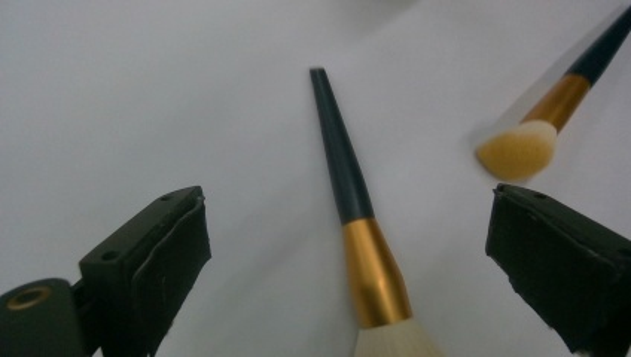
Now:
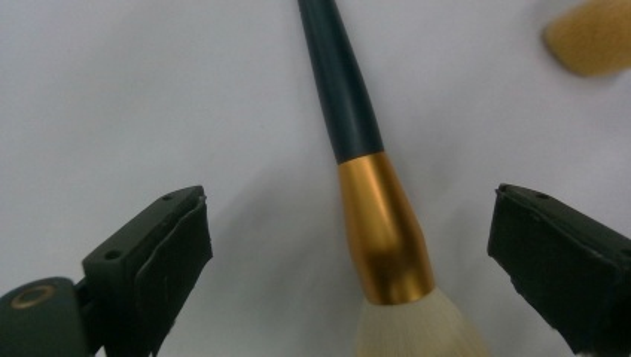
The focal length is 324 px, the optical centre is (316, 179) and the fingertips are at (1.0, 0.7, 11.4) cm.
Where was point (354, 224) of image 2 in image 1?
[353, 267]
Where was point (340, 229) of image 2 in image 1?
[339, 279]
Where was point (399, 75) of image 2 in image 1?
[384, 170]
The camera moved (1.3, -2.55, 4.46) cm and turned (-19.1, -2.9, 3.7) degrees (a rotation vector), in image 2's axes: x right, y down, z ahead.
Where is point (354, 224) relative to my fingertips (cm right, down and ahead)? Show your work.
Same point in image 1: (353, 267)
Lens distortion: small
Corrected for the turn = (353, 267) rotated by (19.1, 2.9, -3.7) degrees = (370, 154)
Shift in y = 154 - 224 = -70 px
Pixels from centre = 154 - 179 = -25 px
Depth = (focal length * move down - pixels from centre * move ahead) / shift = (324 * (-2.55) - (-25) * 4.46) / (-70) = (-826.2 - (-111.5)) / (-70) = -714.7 / (-70) = 10.2 cm
Right of the camera = (x - centre x) * depth / focal length = (354 - 316) * 10.2 / 324 = 1.2 cm
Down from the camera = (y - centre y) * depth / focal length = (224 - 179) * 10.2 / 324 = 1.4 cm
Offset = (right, down, depth) - fingertips = (1.2, 1.4, 10.2) - (1.0, 0.7, 11.4) = (0.2, 0.7, -1.2) cm
Would the fingertips close on that exact spot? yes
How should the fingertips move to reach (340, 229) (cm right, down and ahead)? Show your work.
Same point in image 1: (339, 279)
Lens distortion: small
Corrected for the turn = (339, 279) rotated by (19.1, 2.9, -3.7) degrees = (357, 166)
Shift in y = 166 - 229 = -63 px
Pixels from centre = 166 - 179 = -13 px
Depth = (focal length * move down - pixels from centre * move ahead) / shift = (324 * (-2.55) - (-13) * 4.46) / (-63) = (-826.2 - (-57.98)) / (-63) = -768.22 / (-63) = 12.2 cm
Right of the camera = (x - centre x) * depth / focal length = (340 - 316) * 12.2 / 324 = 0.9 cm
Down from the camera = (y - centre y) * depth / focal length = (229 - 179) * 12.2 / 324 = 1.9 cm
Offset = (right, down, depth) - fingertips = (0.9, 1.9, 12.2) - (1.0, 0.7, 11.4) = (-0.1, 1.2, 0.8) cm
Would the fingertips close on that exact spot? maybe
